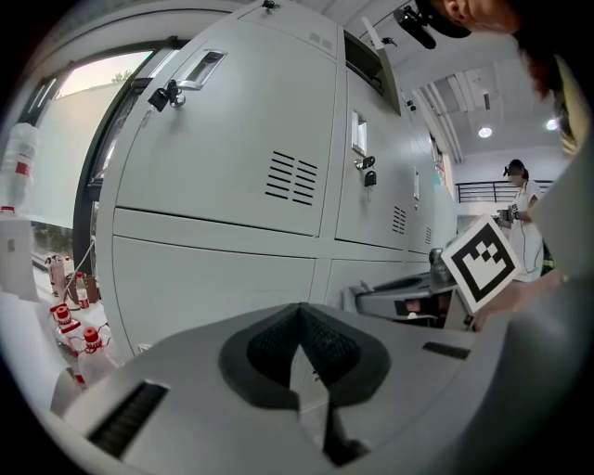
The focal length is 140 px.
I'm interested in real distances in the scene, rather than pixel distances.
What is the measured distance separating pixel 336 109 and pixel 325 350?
0.333 metres

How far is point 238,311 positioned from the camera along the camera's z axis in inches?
6.07

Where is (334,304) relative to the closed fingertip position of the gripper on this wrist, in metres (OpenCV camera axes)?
(0.054, 0.061, 0.110)

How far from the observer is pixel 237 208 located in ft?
0.484

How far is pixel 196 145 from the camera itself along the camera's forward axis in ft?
0.392

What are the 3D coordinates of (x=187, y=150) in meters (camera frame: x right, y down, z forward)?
(-0.123, -0.096, 0.116)

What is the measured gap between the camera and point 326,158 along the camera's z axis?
0.640 ft

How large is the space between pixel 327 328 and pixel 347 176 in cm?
22.2

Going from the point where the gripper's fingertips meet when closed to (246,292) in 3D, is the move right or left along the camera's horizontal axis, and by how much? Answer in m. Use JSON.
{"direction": "left", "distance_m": 0.071}

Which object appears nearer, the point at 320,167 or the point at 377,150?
the point at 320,167

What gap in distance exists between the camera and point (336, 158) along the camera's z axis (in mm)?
204

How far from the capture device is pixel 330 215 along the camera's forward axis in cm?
20.6

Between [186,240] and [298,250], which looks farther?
[298,250]

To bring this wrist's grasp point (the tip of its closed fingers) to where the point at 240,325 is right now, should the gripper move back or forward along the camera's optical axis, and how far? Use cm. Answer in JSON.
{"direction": "back", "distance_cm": 3.8}

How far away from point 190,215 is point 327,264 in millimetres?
190

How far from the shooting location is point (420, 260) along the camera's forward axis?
0.406m

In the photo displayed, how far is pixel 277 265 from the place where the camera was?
6.82 inches

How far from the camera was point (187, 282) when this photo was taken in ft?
0.417

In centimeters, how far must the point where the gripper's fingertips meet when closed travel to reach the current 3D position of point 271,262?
7.6

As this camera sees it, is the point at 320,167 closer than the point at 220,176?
No

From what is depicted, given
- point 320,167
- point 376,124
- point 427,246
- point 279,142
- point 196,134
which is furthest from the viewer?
point 427,246

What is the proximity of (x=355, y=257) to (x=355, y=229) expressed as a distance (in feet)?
0.162

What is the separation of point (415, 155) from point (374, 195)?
0.347 metres

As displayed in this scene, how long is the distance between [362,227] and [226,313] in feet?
0.815

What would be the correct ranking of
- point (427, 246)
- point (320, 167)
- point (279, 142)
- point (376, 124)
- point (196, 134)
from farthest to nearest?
point (427, 246) → point (376, 124) → point (320, 167) → point (279, 142) → point (196, 134)

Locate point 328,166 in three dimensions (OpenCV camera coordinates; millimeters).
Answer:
(46, -108, 198)

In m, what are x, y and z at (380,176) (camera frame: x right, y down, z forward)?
(0.174, -0.129, 0.260)
